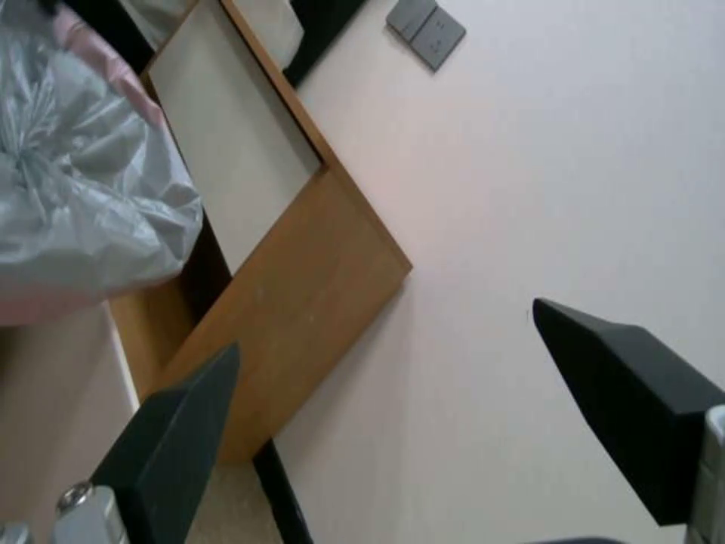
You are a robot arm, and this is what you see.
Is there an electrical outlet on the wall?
Yes, there is a grey outlet on the wall.

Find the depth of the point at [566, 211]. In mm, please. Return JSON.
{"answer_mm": 612}

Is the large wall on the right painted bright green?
No, the wall is a pale, whitish colour.

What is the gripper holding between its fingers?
Nothing

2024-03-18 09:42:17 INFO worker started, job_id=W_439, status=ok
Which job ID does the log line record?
W_439

